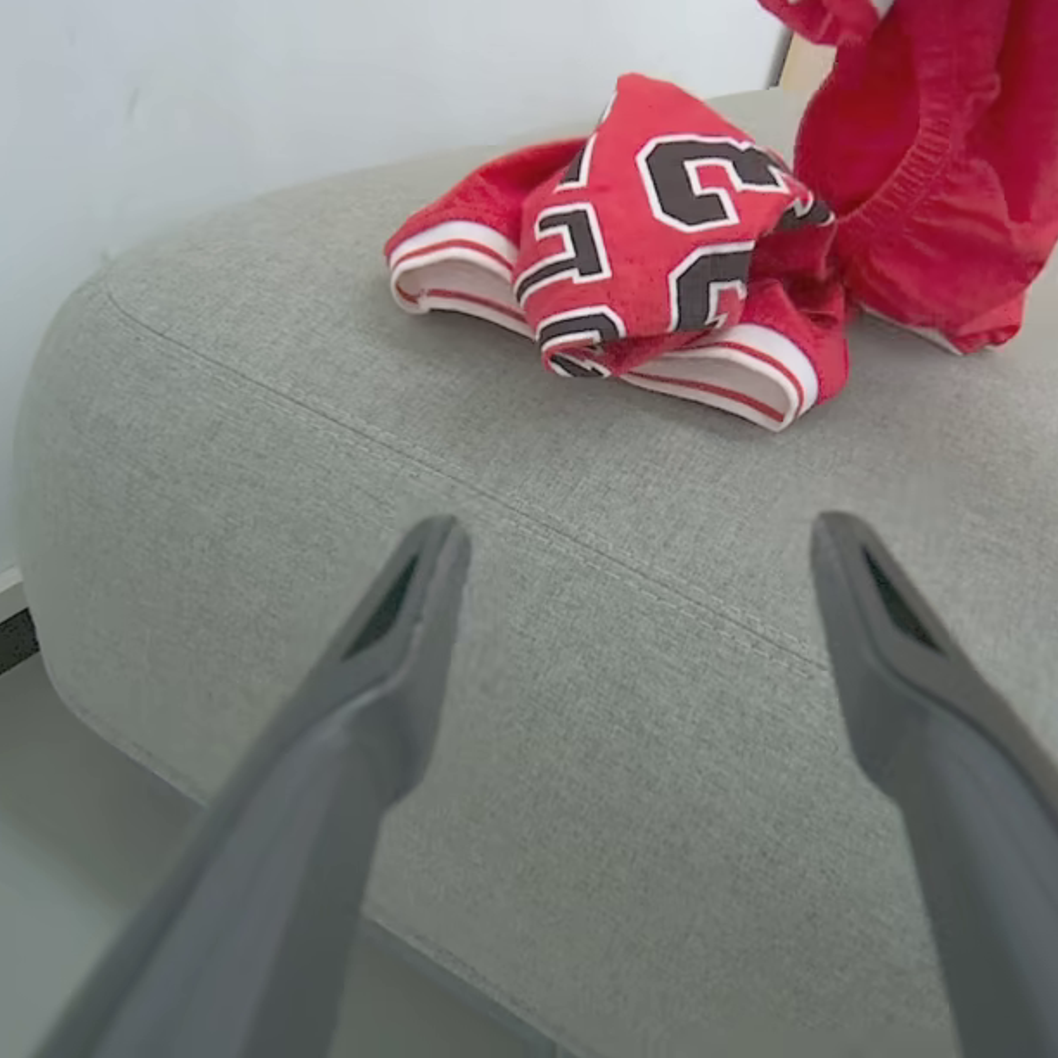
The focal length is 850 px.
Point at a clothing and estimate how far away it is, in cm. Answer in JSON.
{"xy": [628, 242], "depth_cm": 26.3}
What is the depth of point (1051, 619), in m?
0.28
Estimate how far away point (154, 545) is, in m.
0.33
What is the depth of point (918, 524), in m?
0.30
